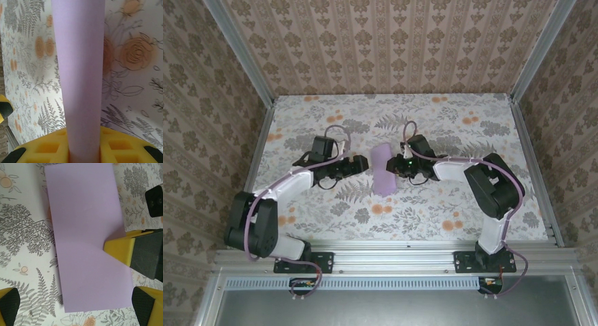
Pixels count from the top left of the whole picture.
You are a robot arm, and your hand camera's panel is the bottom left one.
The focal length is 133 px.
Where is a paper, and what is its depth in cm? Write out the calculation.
Position in the image: (85, 237)
Endpoints: (55, 240), (124, 231)
Size in pixels = sqrt((124 - 55)^2 + (240 - 231)^2) = 70 px
Real size ≈ 9.4 cm
Depth = focal length * real size / size in pixels = 133 * 9.4 / 70 = 17.9 cm
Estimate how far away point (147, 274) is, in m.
0.16
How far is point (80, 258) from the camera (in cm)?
17.8
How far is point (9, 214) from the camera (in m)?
0.15
